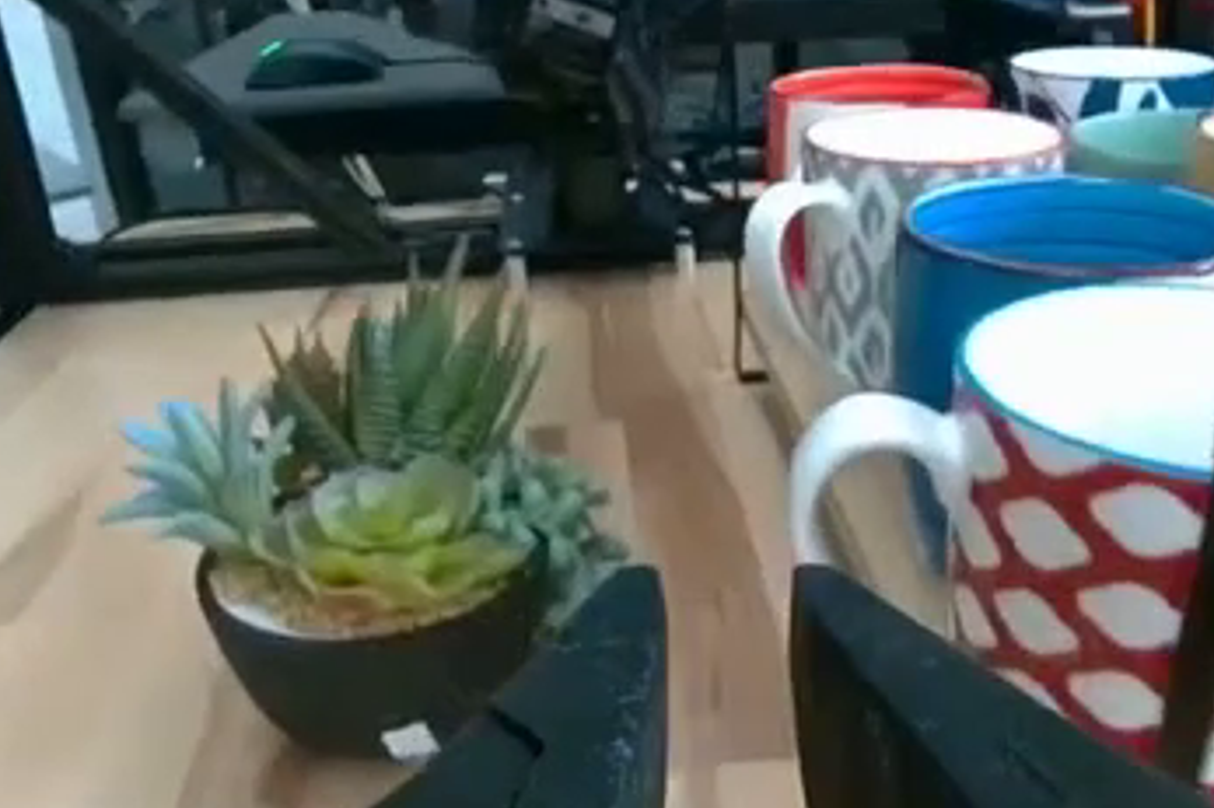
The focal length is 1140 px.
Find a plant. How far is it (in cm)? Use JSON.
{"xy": [372, 557], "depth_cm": 30.1}
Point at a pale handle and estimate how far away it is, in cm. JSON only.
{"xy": [876, 421], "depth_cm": 21.2}
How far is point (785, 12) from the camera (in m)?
0.99
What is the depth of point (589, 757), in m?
0.07
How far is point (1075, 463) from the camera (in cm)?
17.7
